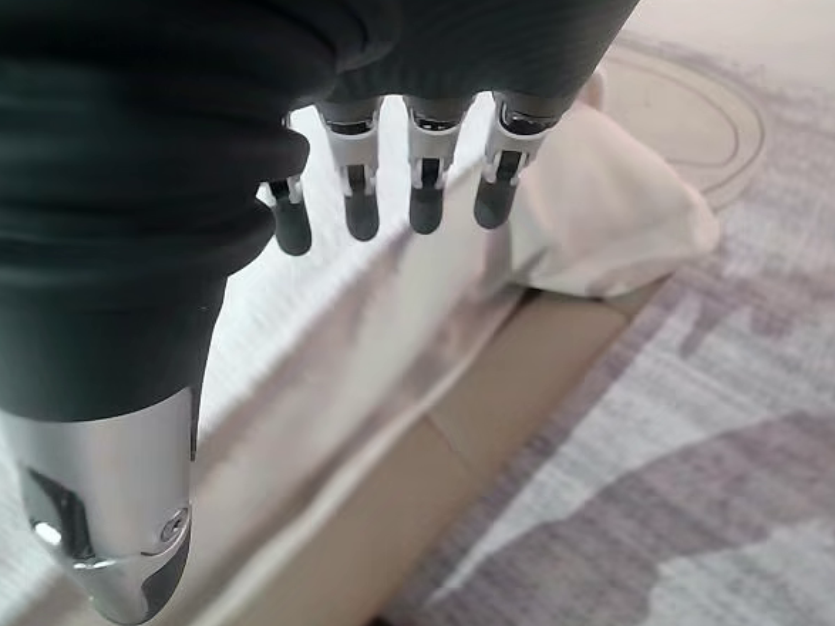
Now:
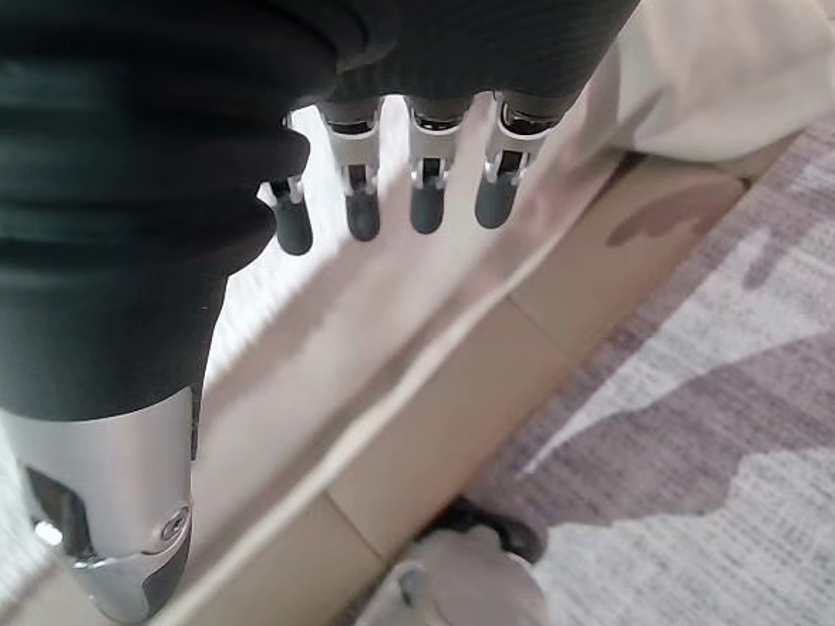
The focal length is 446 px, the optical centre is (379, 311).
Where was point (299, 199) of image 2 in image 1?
on the gripper
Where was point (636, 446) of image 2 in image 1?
[552, 556]
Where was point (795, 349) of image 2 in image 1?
[688, 457]
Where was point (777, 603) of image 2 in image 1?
out of view
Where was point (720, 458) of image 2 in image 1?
[627, 568]
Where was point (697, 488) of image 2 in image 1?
[607, 601]
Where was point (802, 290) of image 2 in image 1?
[691, 403]
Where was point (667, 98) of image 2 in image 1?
[554, 251]
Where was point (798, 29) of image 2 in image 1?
[662, 195]
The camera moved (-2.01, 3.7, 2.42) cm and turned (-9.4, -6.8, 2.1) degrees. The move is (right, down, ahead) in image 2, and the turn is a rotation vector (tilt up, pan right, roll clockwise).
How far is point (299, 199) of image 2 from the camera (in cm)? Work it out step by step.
Same point in image 1: it moves with the camera, so can't triangulate
Depth ≈ 14.0 cm
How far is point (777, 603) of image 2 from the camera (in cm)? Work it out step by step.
Same point in image 1: out of view, so can't triangulate
Depth ≈ 47.2 cm
